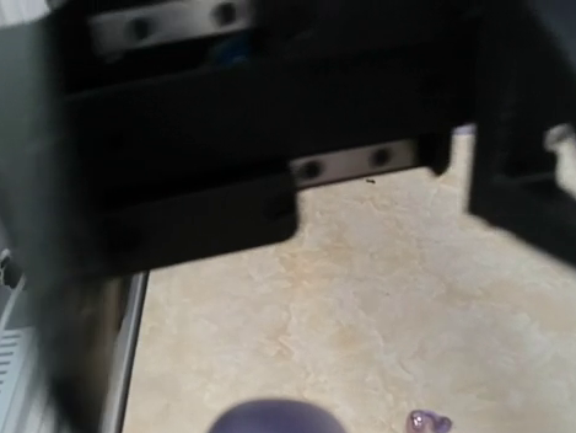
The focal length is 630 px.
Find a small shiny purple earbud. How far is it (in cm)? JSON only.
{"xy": [420, 418], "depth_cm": 40.8}
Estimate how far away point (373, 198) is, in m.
0.628
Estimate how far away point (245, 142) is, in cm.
14.7
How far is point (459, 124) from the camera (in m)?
0.157
